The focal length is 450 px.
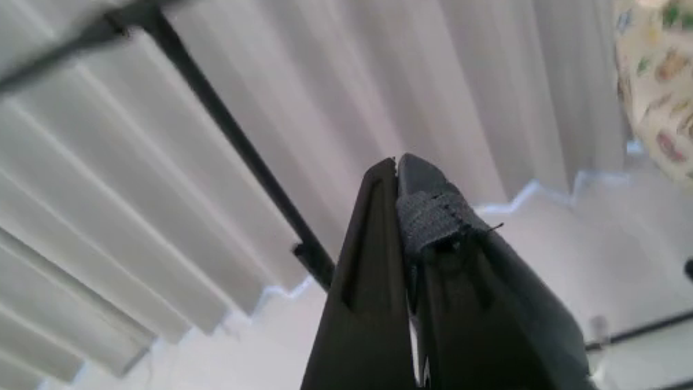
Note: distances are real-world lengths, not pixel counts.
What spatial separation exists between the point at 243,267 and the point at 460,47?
3.376 ft

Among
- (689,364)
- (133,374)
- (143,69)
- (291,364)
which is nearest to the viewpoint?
(689,364)

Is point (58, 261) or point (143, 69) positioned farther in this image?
point (58, 261)

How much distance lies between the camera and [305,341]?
148.1 cm

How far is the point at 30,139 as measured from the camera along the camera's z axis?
1.188 m

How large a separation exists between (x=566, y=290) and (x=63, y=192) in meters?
1.450

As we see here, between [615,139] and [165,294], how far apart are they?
61.33 inches

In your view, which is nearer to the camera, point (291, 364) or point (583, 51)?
point (583, 51)

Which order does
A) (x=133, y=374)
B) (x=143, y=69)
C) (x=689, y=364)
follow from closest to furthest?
1. (x=689, y=364)
2. (x=143, y=69)
3. (x=133, y=374)

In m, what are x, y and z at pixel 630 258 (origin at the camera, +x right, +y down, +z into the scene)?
(0.792, 0.178, 1.209)

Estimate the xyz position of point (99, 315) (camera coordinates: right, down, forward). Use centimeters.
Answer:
(-89.0, 43.4, 163.4)

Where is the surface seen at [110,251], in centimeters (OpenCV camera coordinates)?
(-75.1, 18.2, 144.1)

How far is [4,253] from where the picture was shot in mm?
1442

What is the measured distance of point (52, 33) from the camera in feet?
3.263

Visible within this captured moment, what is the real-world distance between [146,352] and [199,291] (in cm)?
39.7

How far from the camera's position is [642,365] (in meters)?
1.009

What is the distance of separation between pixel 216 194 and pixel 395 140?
1.901 feet

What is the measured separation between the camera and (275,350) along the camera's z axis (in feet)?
4.958

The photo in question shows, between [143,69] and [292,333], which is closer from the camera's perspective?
[143,69]

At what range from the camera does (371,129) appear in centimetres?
130.5

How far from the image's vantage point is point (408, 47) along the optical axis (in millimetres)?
1148

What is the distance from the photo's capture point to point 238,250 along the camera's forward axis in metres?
1.557

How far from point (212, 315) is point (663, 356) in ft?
4.639
